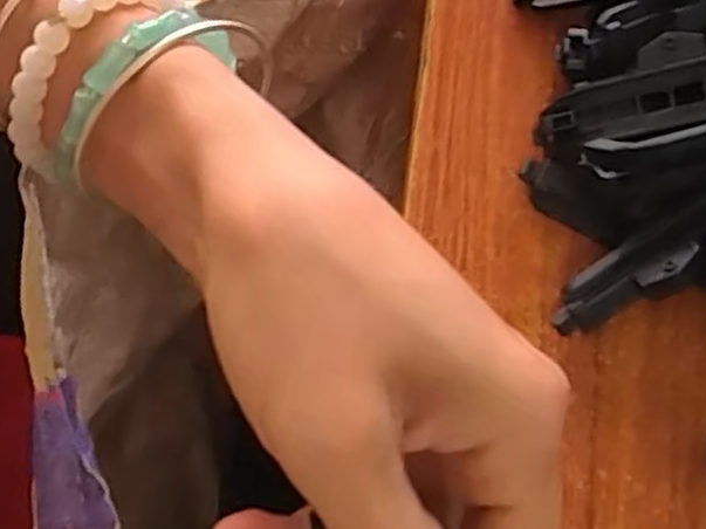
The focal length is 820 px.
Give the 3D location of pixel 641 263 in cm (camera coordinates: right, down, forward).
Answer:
(8.3, 0.0, 23.6)

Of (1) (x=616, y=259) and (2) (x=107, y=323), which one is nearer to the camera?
(1) (x=616, y=259)

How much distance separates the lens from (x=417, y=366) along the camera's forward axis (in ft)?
0.490

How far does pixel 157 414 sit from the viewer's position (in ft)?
1.448

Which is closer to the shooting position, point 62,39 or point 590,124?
point 62,39

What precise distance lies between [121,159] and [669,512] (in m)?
0.180

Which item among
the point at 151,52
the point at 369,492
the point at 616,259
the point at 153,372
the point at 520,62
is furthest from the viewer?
the point at 153,372

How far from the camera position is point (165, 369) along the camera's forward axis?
0.440 metres

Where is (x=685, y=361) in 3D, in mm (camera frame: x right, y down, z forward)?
(102, 30, 249)

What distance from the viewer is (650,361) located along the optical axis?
0.250 meters

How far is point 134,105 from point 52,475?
0.485 feet

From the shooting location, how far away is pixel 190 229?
178mm

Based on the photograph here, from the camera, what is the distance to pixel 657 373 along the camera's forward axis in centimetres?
24.9

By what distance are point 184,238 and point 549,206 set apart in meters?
0.126

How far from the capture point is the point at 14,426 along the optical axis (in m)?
0.446

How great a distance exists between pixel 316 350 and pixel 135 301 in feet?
0.756

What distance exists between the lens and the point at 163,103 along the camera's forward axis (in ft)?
0.591

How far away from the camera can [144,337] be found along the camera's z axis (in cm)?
36.3

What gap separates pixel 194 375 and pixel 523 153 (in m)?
0.245

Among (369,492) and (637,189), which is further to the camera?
(637,189)

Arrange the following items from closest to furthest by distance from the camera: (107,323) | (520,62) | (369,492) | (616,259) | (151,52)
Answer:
(369,492) < (151,52) < (616,259) < (520,62) < (107,323)

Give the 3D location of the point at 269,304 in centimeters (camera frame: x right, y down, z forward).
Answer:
(-1.5, 0.7, 14.9)

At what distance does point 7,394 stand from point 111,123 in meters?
0.306
